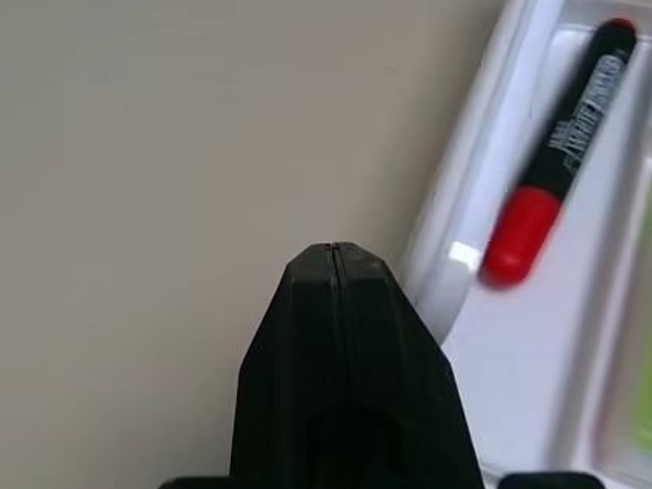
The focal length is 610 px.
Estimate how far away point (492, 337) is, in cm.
18.6
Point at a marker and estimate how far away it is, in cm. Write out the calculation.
Position in the image: (529, 211)
Endpoints: (539, 142), (581, 163)
Span in pixels = √((581 − 539)² + (163 − 142)²) = 47 px
True span ≈ 1.5 cm
Distance from the camera = focal length × true span / span in pixels = 610 × 1.5 / 47 = 19.5 cm
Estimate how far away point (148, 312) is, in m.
0.211
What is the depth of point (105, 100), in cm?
26.8
